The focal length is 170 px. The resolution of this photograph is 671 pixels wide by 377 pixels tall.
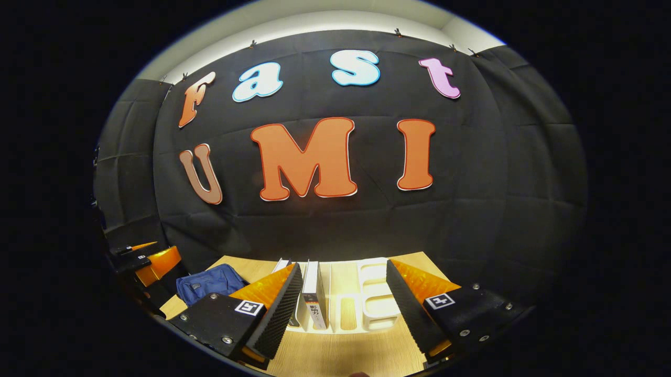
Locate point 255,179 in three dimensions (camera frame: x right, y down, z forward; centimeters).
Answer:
(-31.4, -5.7, 60.0)

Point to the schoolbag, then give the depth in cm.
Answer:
(210,283), 39.0 cm

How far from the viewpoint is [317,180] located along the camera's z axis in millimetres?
597

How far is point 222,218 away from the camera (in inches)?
25.02

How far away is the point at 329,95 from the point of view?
51.7 centimetres

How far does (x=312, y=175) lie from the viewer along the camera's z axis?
58.7 cm

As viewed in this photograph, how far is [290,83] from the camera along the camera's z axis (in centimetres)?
49.6

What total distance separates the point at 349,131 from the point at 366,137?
0.215ft

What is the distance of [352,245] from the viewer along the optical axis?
70.1 cm

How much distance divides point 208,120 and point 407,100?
823 millimetres

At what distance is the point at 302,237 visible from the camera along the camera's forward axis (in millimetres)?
690

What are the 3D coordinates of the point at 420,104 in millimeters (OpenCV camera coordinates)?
(338, -401, 534)

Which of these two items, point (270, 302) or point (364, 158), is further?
point (364, 158)

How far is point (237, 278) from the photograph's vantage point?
0.459 meters

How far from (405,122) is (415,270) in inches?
23.15

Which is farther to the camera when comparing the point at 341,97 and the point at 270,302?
the point at 341,97

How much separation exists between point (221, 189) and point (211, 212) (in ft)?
0.494
